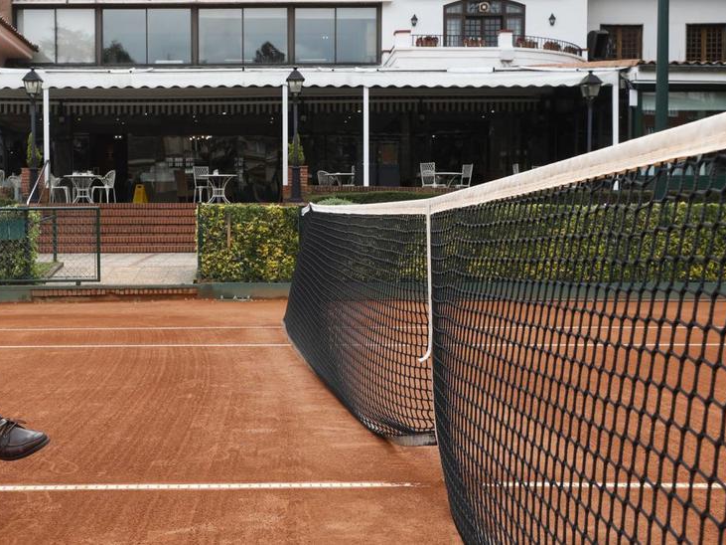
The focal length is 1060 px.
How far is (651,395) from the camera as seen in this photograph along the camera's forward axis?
667 cm

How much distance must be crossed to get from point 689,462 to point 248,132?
24512 mm

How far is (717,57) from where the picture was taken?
3324cm

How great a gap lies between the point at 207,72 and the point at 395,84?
13.5 ft

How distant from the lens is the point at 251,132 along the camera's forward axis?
28.6m

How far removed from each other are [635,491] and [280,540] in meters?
1.59

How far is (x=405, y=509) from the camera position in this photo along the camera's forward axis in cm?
412

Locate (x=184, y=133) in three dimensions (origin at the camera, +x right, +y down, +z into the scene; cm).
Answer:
(-490, -380, 2865)

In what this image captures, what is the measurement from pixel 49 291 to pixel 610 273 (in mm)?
12212

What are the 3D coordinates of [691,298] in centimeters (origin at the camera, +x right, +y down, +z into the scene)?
(378, 30, 1259)

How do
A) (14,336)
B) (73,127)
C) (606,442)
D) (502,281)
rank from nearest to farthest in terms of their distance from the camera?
(502,281) → (606,442) → (14,336) → (73,127)

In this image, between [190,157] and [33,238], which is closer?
[33,238]

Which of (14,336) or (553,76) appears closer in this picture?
(14,336)

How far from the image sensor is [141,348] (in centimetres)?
915

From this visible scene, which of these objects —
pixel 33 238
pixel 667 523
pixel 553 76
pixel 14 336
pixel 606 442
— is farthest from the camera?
pixel 553 76

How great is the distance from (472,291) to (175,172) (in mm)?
25122

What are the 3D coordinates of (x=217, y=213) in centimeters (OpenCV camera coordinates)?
(-211, -85, 1514)

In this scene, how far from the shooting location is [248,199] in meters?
28.8

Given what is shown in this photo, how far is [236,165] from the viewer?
2886 cm

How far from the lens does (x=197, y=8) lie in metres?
29.2

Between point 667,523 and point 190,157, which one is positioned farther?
point 190,157

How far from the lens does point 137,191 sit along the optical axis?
28189mm

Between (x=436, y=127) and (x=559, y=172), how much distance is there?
25.8 m
